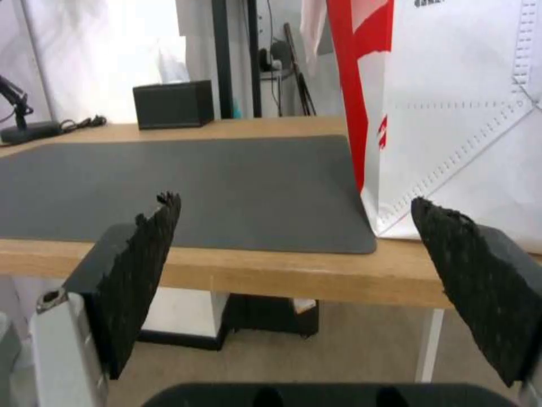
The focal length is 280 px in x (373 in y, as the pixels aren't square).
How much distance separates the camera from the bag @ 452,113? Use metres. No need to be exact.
0.22 m
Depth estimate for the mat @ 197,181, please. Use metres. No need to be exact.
0.45 m
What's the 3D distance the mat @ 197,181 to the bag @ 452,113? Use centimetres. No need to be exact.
35 cm
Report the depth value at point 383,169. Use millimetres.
249 mm
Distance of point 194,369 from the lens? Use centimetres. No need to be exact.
117 cm
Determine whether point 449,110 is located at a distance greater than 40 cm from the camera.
no
